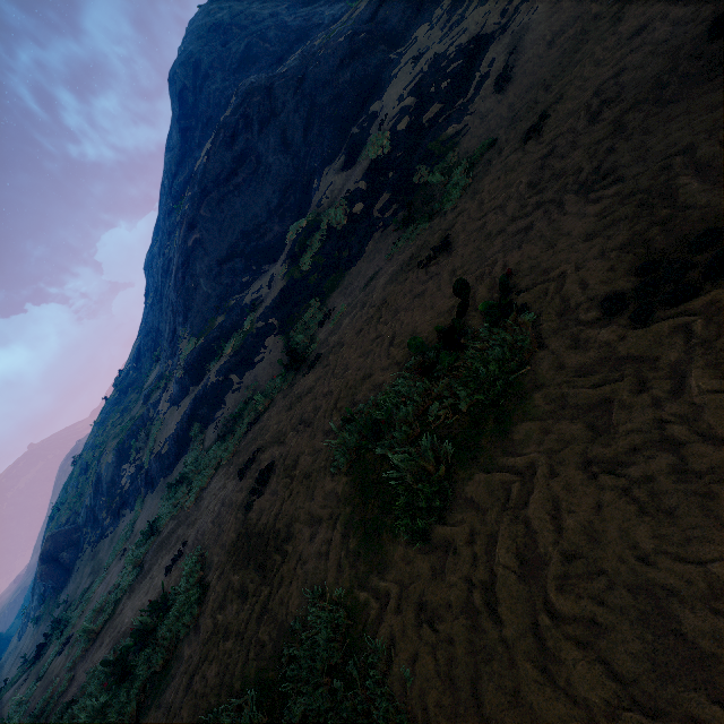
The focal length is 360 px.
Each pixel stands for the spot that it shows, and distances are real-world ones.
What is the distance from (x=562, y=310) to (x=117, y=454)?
28865mm

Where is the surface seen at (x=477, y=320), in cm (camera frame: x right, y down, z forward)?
(131, -47, 409)

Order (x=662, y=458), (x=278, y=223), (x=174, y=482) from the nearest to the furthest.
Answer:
(x=662, y=458) → (x=174, y=482) → (x=278, y=223)

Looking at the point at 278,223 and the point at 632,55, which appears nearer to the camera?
the point at 632,55

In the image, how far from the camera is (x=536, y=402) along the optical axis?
8.66 feet

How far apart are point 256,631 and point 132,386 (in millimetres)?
36619

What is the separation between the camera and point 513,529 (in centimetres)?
217

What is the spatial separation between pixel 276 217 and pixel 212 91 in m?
18.2

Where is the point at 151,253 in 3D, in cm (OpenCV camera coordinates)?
(-2437, -1248, 4181)

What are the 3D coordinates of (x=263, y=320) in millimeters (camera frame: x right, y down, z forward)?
(-4097, -1709, 14984)

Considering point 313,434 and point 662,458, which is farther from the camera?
point 313,434

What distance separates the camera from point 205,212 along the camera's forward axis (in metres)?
21.8

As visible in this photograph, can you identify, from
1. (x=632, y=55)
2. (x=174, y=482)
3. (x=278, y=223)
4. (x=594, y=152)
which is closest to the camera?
(x=594, y=152)

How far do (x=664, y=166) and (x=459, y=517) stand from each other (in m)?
3.48

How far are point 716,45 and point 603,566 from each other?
5.20 meters

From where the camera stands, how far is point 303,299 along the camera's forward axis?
44.9 ft

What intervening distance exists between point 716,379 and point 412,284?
537cm

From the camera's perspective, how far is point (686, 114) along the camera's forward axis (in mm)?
3375

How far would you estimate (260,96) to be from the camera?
784 inches

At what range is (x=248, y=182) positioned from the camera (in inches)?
811

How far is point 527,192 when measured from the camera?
520 cm

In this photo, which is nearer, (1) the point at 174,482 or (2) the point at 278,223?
(1) the point at 174,482

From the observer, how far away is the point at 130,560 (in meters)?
11.0
